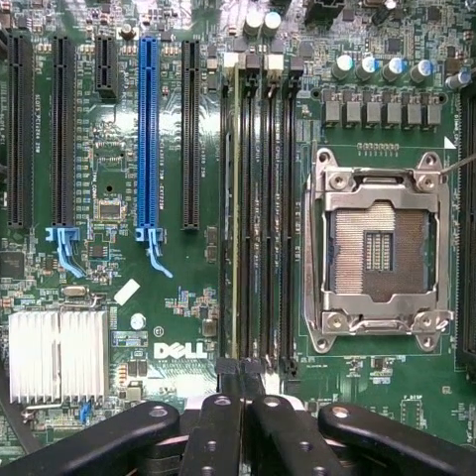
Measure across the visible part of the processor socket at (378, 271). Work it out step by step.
Physical size: about 8.3 cm
Edge pixels: (378, 169), (378, 334)
Size in pixels = 334 - 169 = 165 px
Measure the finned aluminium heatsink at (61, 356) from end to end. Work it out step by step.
Physical size: about 4.4 cm
Edge pixels: (9, 356), (107, 356)
Size in pixels = 107 - 9 = 98 px
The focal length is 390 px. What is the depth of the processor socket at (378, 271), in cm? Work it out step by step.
Distance from the camera = focal length * physical size / size in pixels = 390 * 8.3 / 165 = 19.6 cm
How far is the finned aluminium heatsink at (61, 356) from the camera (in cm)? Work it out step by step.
Distance from the camera = focal length * physical size / size in pixels = 390 * 4.4 / 98 = 17.5 cm
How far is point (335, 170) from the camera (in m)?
0.19
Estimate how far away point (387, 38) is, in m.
0.20
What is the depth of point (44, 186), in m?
0.19
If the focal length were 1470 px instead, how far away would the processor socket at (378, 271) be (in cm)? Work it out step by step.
Distance from the camera = focal length * physical size / size in pixels = 1470 * 8.3 / 165 = 73.9 cm
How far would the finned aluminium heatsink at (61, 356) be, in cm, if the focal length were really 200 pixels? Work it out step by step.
Distance from the camera = focal length * physical size / size in pixels = 200 * 4.4 / 98 = 9.0 cm
